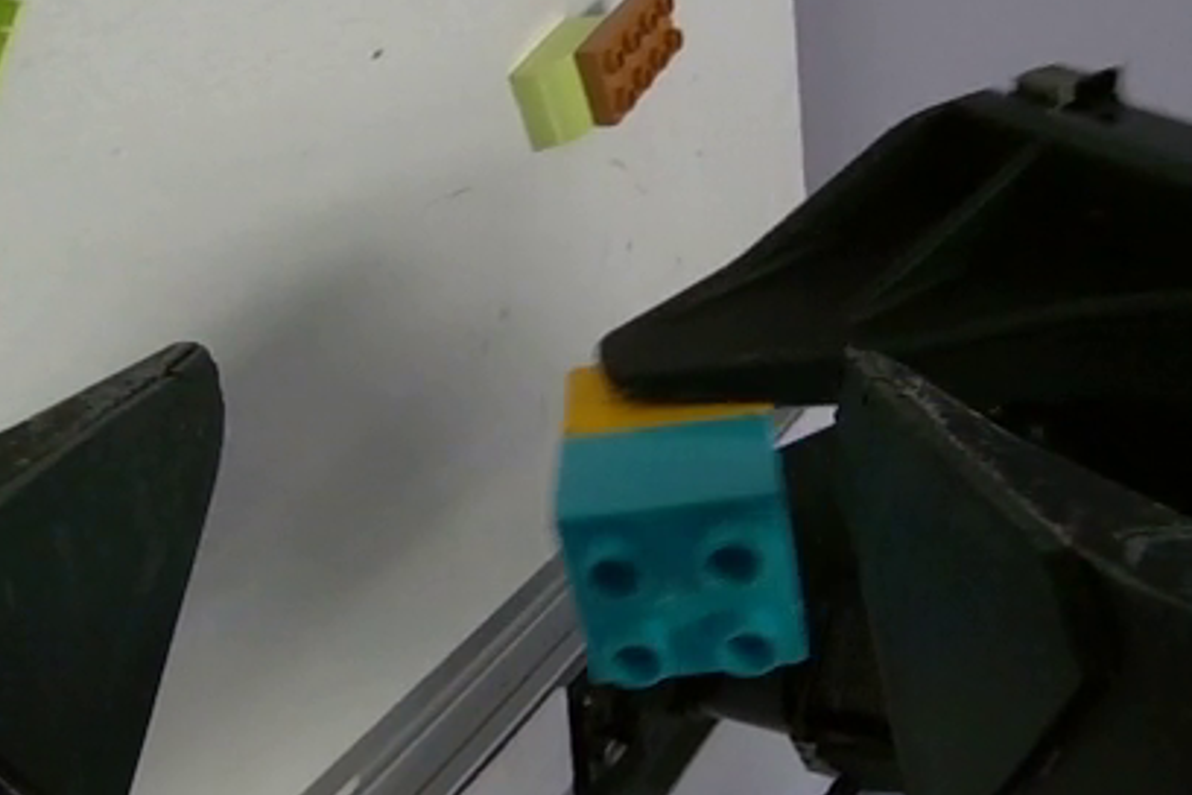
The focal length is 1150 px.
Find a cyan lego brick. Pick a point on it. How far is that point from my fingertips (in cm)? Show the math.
Where the fingertips would meet: pixel (524, 374), depth ≈ 14.9 cm
Cyan lego brick: pixel (667, 512), depth ≈ 15.6 cm
Forward = object depth − fingertip depth = 15.6 − 14.9 = 0.7 cm
Right of the fingertips ≈ 1.9 cm
Down from the fingertips ≈ 2.0 cm
Total distance = √(forward² + right² + down²) = √(0.7² + 1.9² + 2.0²) = 2.8 cm
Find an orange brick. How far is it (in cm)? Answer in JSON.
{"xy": [635, 42], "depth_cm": 44.1}
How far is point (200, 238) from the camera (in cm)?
29.8
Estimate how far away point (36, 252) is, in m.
0.257
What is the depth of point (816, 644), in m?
0.489
